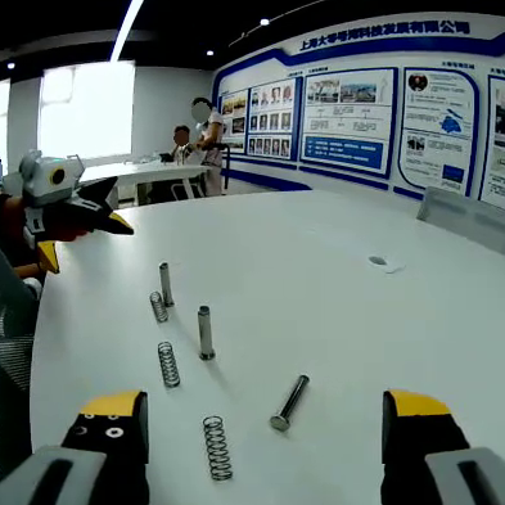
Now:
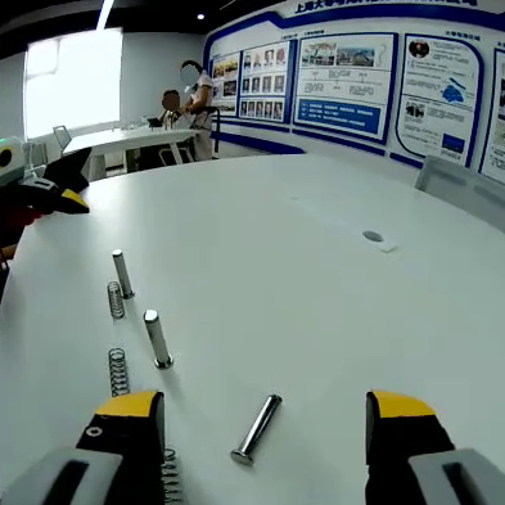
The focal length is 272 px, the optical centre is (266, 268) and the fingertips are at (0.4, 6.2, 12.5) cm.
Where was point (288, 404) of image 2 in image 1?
[314, 383]
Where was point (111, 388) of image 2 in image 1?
[162, 375]
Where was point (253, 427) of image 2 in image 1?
[287, 398]
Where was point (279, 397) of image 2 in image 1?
[307, 377]
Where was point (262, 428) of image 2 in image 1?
[293, 399]
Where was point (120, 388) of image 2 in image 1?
[170, 375]
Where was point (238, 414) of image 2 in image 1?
[272, 390]
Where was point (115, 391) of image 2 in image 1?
[165, 376]
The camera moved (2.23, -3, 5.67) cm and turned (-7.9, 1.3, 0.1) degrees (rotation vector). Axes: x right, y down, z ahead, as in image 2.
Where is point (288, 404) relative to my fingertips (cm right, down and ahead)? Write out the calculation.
Match in image 1: (314, 383)
Lens distortion: noticeable, but triangulation still works here
Without the rotation = (314, 383) rotated by (7.9, -1.3, -0.1) degrees = (306, 341)
Parallax in y = 341 − 404 = -63 px
Pixels from centre = 341 − 268 = 73 px
Depth = (focal length × move down − pixels from centre × move ahead) ÷ parallax = (272 × (-3) − 73 × 5.67) ÷ (-63) = (-816 − 413.91) ÷ (-63) = -1229.91 ÷ (-63) = 19.5 cm
Right of the camera ≈ 1.7 cm
Down from the camera ≈ 10.7 cm
Offset = (right, down, depth) − fingertips = (1.7, 10.7, 19.5) − (0.4, 6.2, 12.5) = (1.3, 4.5, 7.0) cm
Is that point where the fingertips would close? no
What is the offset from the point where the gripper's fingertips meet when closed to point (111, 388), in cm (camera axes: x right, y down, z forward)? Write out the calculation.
Match in image 1: (162, 375)
Lens distortion: too large to triangulate
Depth by eye ≈ 17.7 cm
Right of the camera ≈ -12.4 cm
Down from the camera ≈ 9.7 cm
Offset = (right, down, depth) − fingertips = (-12.4, 9.7, 17.7) − (0.4, 6.2, 12.5) = (-12.8, 3.5, 5.2) cm
Is that point where the fingertips would close? no
